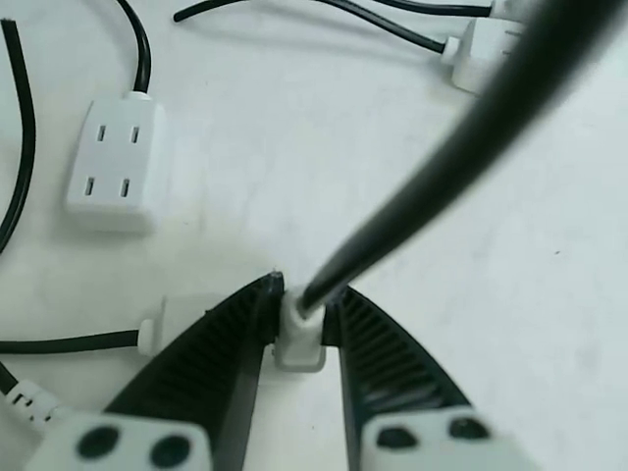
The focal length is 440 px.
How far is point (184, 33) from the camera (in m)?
0.201
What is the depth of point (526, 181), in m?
0.186
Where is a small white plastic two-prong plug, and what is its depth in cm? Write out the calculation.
Location: (298, 342)
Endpoints: (280, 330), (322, 330)
Size in the image = 322 - 280 = 42 px
Physical size ≈ 1.2 cm
Depth = focal length × physical size / size in the image = 440 × 1.2 / 42 = 12.6 cm
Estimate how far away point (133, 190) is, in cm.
15.2
